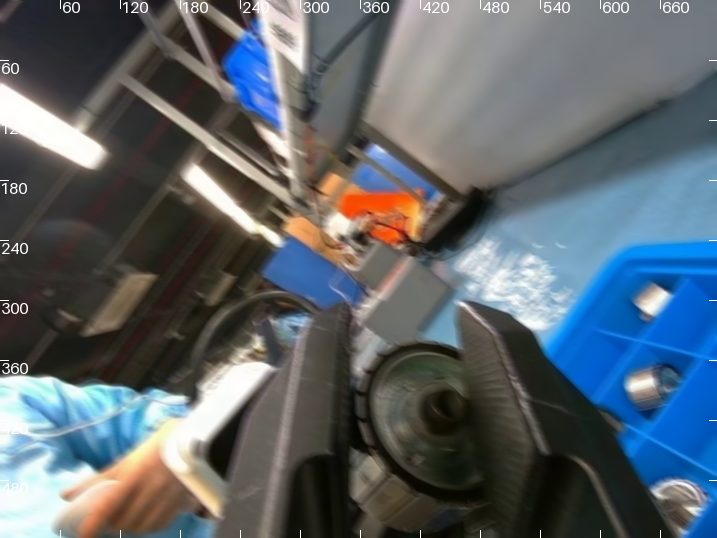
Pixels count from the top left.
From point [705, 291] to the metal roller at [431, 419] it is 30 centimetres.
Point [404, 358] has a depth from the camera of 10 centimetres.
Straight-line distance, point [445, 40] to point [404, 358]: 82 centimetres.
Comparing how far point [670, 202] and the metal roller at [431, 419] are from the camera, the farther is point [670, 202].
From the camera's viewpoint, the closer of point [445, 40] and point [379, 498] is point [379, 498].
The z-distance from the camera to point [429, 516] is 9 centimetres.
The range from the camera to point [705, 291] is 29 centimetres.
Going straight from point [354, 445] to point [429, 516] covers 2 centimetres.
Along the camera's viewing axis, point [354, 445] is 9 centimetres out.
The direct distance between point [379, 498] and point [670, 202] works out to 50 centimetres.
